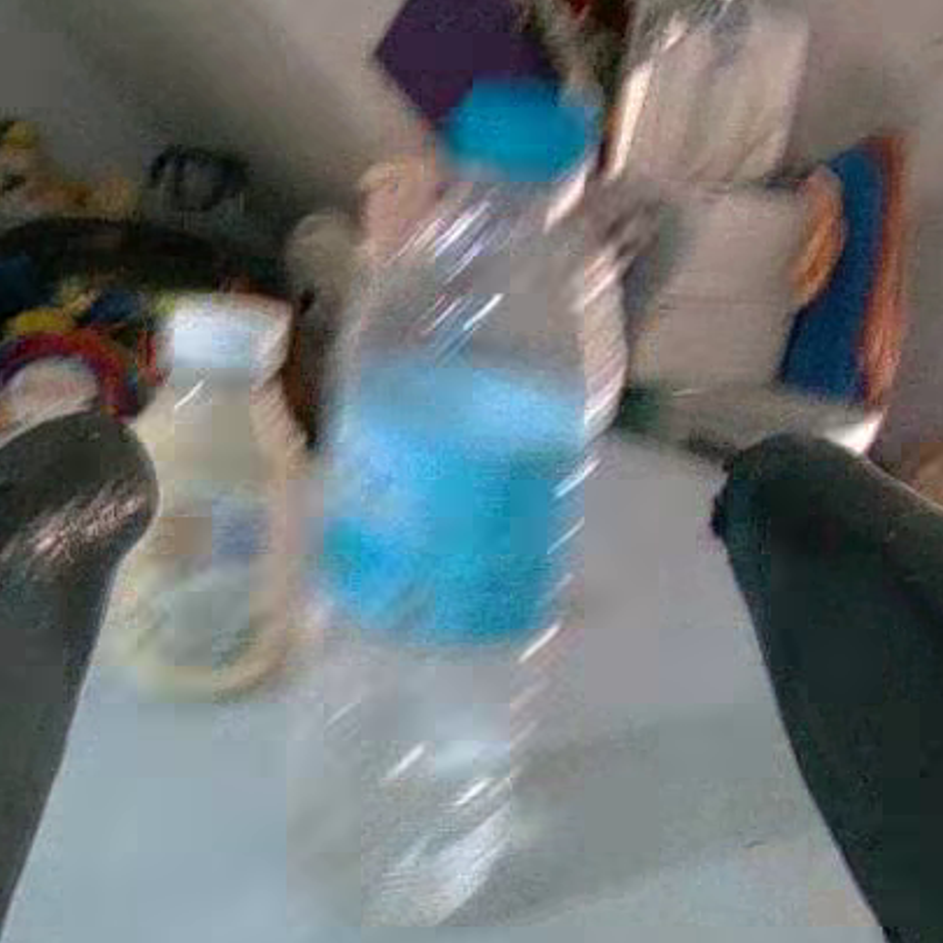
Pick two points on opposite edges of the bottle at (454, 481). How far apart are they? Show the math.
Real size ≈ 20.9 cm
Endpoints: (384, 922), (518, 85)
Apparent size = √((518 − 384)² + (922 − 85)²) = 848 px
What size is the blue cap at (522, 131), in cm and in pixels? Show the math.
Real size ≈ 3.5 cm
Endpoints: (443, 131), (597, 131)
Apparent size = 597 − 443 = 154 px
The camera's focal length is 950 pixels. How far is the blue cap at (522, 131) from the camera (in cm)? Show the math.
Distance from the camera = focal length × real size / apparent size = 950 × 3.5 / 154 = 21.6 cm
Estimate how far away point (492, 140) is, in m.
0.213
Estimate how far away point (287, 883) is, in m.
0.255
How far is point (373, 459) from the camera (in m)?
0.214
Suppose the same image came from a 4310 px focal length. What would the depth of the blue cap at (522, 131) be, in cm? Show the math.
Distance from the camera = focal length × real size / apparent size = 4310 × 3.5 / 154 = 98.0 cm
